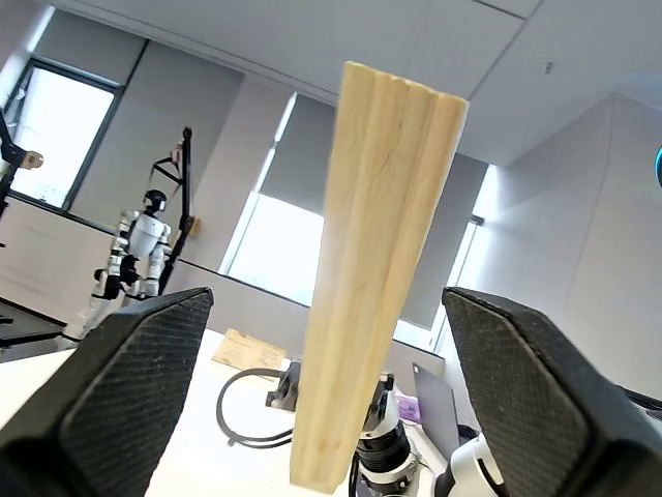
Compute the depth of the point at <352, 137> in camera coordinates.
Approx. 10 cm
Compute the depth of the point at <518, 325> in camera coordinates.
Approx. 7 cm
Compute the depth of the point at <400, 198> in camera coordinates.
Approx. 10 cm
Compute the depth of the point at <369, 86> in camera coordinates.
Approx. 9 cm
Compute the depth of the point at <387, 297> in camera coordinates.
Approx. 12 cm
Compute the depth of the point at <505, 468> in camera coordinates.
Approx. 7 cm
